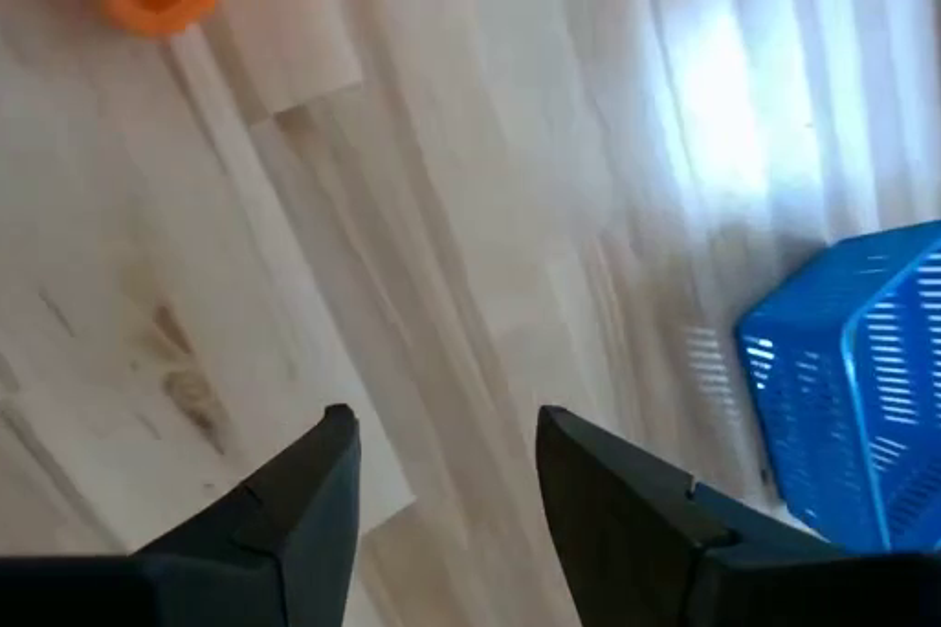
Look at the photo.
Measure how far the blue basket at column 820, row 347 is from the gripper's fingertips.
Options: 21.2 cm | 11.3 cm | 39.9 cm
21.2 cm
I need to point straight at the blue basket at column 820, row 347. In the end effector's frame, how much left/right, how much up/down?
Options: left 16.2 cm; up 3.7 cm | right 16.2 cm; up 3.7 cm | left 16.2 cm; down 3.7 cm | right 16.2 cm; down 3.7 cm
right 16.2 cm; down 3.7 cm
